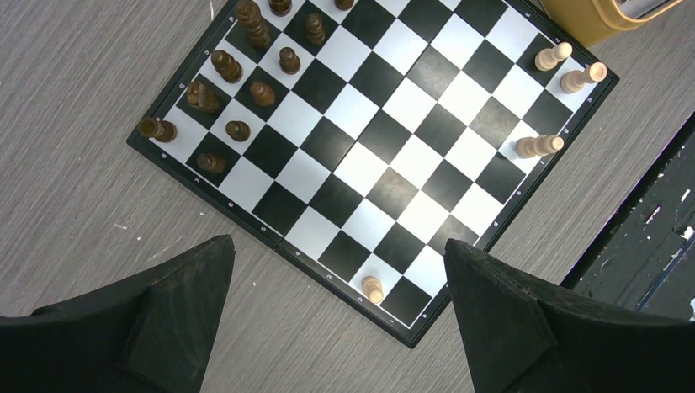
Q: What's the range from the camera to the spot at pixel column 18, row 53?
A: The spot at pixel column 18, row 53 sits about 0.284 m away.
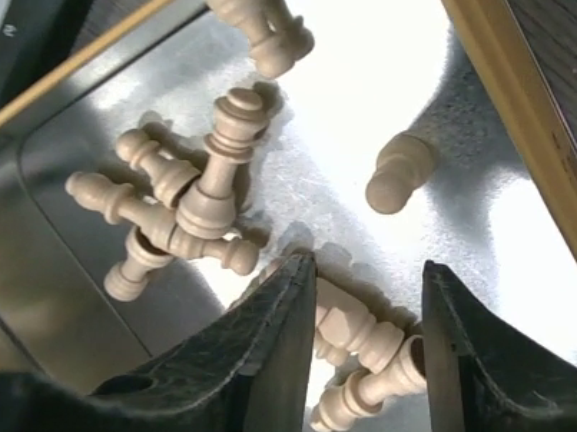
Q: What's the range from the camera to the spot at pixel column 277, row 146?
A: The spot at pixel column 277, row 146 sits about 0.198 m away.
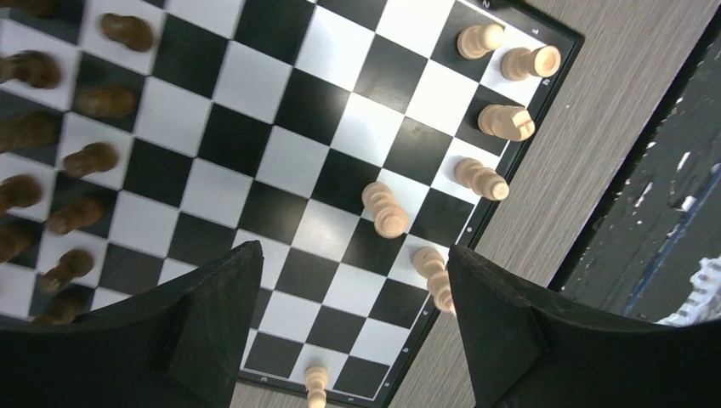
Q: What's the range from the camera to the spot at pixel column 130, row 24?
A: The spot at pixel column 130, row 24 sits about 0.159 m away.
